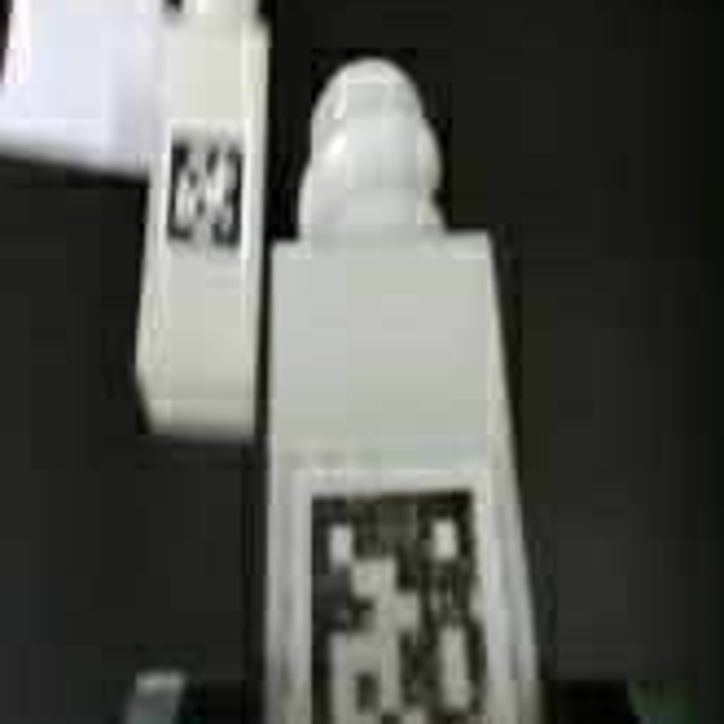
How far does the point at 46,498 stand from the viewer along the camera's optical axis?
0.19m

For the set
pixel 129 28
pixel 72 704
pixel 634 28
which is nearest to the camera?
pixel 72 704

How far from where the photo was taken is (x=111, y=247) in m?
0.21

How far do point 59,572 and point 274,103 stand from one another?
0.10 metres

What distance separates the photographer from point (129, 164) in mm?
215

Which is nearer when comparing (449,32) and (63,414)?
(63,414)

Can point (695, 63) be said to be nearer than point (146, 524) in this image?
No

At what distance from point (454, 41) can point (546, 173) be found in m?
0.04

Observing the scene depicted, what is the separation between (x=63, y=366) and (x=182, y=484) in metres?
0.04

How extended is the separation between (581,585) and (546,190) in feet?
0.25

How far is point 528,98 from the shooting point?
0.24m

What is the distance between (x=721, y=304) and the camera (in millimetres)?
238

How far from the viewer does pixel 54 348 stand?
202 millimetres

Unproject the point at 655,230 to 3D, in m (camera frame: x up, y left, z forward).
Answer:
(0.025, -0.101, 0.240)

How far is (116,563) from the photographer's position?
194 mm

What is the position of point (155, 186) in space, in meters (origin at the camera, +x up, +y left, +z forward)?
(0.027, 0.055, 0.185)

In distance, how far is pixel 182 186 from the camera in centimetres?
18.7

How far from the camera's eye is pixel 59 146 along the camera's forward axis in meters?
0.21

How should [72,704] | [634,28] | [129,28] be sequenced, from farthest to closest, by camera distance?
[634,28]
[129,28]
[72,704]

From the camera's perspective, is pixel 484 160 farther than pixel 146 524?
Yes

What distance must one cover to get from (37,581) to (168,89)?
0.08 metres

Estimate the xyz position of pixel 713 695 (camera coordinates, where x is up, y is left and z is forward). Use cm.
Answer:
(-5.7, -10.6, 21.2)

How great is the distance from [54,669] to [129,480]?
1.33 inches
